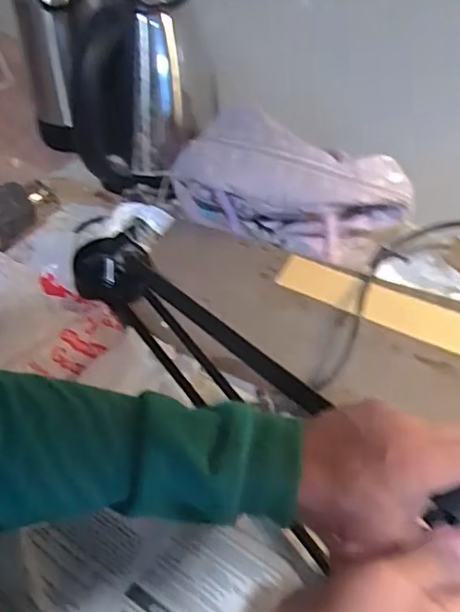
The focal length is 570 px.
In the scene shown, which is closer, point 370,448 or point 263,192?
point 370,448

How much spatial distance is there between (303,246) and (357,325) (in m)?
0.118

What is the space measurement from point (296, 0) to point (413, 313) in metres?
0.454

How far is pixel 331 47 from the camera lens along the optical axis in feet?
2.585

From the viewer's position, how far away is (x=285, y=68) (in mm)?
874

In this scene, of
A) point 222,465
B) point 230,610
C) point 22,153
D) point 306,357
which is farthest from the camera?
point 22,153

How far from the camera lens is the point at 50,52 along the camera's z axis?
69.3 centimetres

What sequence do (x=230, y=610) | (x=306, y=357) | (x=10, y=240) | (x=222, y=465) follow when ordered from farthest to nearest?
(x=10, y=240) → (x=306, y=357) → (x=230, y=610) → (x=222, y=465)

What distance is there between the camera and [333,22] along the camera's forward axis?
0.745 m

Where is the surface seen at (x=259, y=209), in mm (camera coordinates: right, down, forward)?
(29, -96, 578)

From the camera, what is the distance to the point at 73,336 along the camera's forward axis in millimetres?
488

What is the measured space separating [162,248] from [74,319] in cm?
15.2

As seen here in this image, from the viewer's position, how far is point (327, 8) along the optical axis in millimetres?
727

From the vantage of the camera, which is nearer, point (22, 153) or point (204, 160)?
point (204, 160)

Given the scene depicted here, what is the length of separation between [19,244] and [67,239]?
0.271 ft

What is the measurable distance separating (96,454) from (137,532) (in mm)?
162

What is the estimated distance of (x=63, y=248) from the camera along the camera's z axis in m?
0.605

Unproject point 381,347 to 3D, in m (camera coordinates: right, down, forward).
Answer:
(0.138, 0.039, 0.533)

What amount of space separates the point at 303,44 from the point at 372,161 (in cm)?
33.2

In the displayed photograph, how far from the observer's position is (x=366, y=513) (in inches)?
11.70

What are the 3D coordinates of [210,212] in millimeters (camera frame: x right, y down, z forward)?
(-23, -107, 661)

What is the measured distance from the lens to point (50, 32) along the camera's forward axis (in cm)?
67.3

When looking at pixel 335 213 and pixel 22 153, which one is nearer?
pixel 335 213
